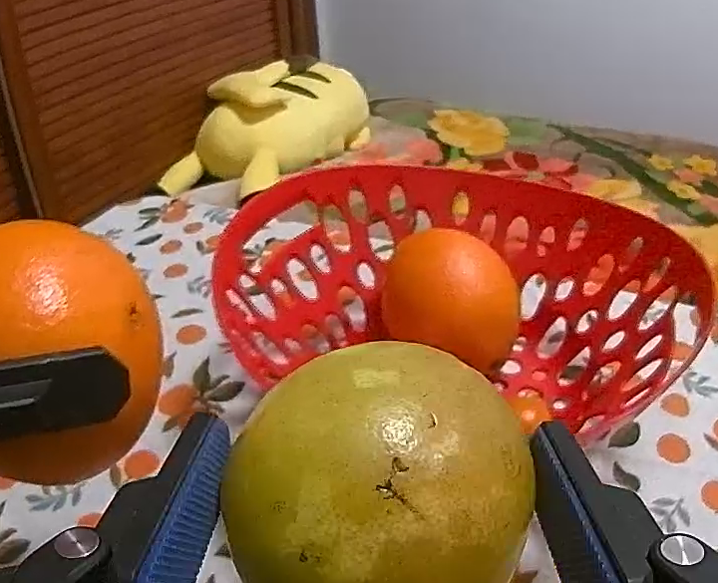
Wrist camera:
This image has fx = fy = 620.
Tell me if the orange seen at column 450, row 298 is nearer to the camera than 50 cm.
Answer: yes
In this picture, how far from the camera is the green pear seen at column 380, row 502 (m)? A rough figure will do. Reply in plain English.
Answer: The green pear seen at column 380, row 502 has a depth from the camera of 0.09 m.
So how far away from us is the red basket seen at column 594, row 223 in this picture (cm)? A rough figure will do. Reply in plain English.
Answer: The z-distance from the camera to the red basket seen at column 594, row 223 is 35 cm.
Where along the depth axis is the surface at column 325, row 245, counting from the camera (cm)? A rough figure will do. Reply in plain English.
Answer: The z-distance from the camera to the surface at column 325, row 245 is 38 cm.
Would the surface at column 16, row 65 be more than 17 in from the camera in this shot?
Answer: yes
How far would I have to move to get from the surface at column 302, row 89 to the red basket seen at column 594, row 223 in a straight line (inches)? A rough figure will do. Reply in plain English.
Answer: The actual distance between the surface at column 302, row 89 and the red basket seen at column 594, row 223 is close to 37 in.
